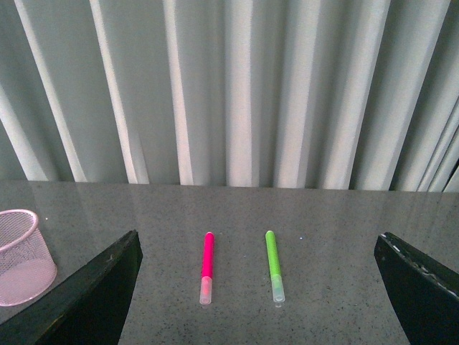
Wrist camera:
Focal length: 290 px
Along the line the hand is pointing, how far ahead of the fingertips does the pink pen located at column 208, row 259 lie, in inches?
In the pointing direction, the distance still to close between the jaws and the pink pen located at column 208, row 259 is 9.6 in.
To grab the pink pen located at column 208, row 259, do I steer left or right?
The pink pen located at column 208, row 259 lies to the gripper's left.
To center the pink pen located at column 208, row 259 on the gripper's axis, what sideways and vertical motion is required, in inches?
The sideways and vertical offset from the gripper's axis to the pink pen located at column 208, row 259 is 1.7 in to the left and 10.4 in down.
